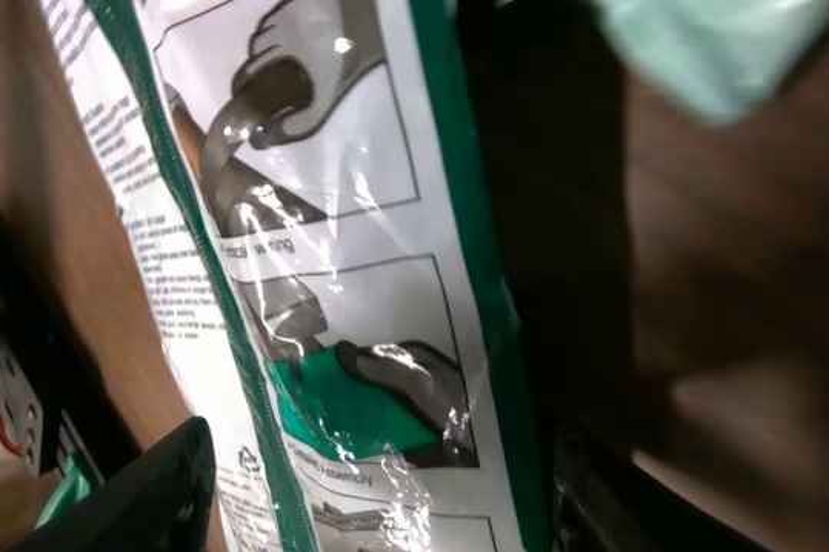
Aiming the tool tip at the package located at (274, 117) without moving forward requires 14 millimeters to the left and 61 millimeters up.
The package located at (274, 117) lies ahead of the gripper tips, along the gripper axis, by 8 millimeters.
